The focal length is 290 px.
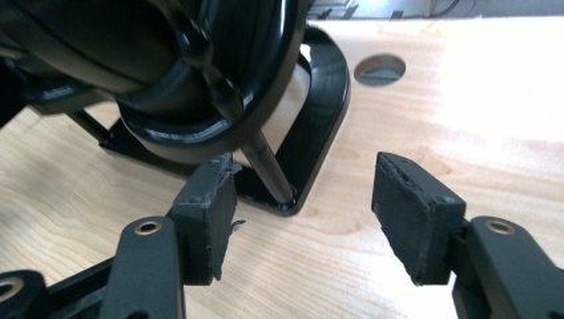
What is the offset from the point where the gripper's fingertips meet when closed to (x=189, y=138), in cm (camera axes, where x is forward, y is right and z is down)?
(3.9, -5.7, -1.9)

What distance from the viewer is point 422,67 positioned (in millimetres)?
273

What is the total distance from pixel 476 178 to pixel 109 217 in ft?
1.044

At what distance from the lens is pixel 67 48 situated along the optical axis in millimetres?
106

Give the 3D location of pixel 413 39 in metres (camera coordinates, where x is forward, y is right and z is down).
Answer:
(0.300, 0.138, -0.126)

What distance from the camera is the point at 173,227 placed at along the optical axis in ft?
0.225

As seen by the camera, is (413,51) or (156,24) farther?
(413,51)

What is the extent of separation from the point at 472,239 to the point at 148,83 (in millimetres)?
136

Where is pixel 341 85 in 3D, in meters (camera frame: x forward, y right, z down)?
(0.275, 0.058, -0.071)

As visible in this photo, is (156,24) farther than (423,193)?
Yes

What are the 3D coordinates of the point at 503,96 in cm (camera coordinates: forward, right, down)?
(22.9, 17.8, -5.1)

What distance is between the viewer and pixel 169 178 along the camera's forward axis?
11.30 inches

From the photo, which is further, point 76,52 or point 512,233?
point 76,52

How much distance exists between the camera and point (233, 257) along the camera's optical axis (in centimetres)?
21.9

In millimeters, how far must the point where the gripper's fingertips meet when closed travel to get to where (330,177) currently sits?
125

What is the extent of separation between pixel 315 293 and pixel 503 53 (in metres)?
0.260

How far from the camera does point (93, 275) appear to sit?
0.067 m

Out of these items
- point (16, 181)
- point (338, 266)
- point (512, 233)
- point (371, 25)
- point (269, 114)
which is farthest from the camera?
point (16, 181)

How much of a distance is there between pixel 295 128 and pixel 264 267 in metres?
0.121

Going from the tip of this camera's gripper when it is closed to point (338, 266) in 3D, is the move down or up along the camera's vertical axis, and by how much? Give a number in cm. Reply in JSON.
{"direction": "down", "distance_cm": 6.3}

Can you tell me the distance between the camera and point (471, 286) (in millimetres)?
66

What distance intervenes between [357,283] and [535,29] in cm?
27.7

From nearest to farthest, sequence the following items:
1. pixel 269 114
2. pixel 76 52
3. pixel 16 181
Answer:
pixel 76 52 → pixel 269 114 → pixel 16 181

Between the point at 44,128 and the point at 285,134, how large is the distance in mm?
390

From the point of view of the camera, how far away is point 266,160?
177 mm

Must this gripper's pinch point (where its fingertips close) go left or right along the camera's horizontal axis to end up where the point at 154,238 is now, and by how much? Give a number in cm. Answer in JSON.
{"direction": "left", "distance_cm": 3.7}

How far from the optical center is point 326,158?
24.5 centimetres
